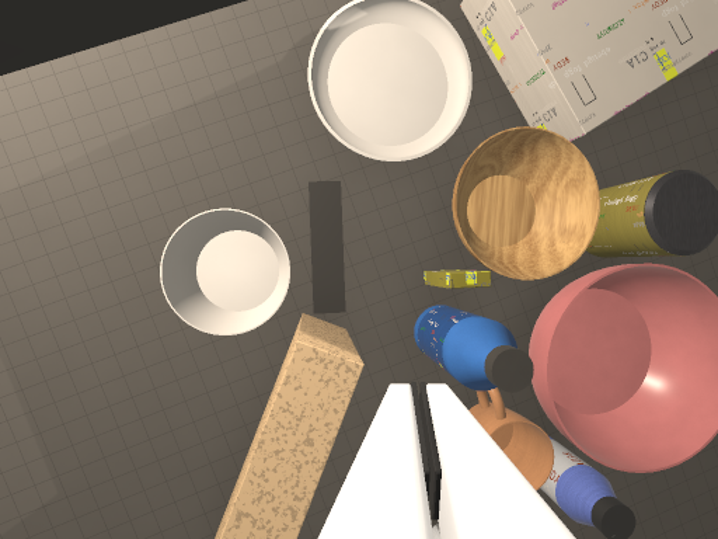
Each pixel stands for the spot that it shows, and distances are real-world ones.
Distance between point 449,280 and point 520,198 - 155 mm
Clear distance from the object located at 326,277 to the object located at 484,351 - 75 mm
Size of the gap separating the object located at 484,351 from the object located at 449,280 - 23 mm
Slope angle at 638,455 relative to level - 82 degrees
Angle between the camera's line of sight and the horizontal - 84 degrees
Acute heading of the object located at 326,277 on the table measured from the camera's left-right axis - 88 degrees
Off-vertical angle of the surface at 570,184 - 27 degrees
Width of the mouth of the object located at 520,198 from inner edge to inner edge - 139 mm
